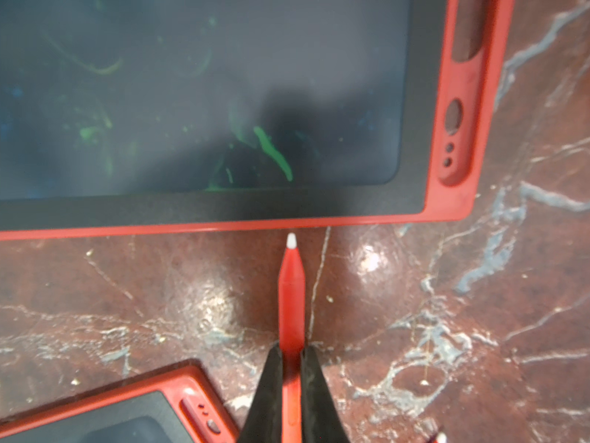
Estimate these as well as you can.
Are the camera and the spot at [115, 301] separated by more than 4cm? yes
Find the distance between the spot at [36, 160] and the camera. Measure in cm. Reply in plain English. It's 7.1cm away.
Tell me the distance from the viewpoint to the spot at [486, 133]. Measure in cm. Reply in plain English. I'd say 7.2cm.
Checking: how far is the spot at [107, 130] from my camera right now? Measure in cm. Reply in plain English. The depth is 6.9cm.
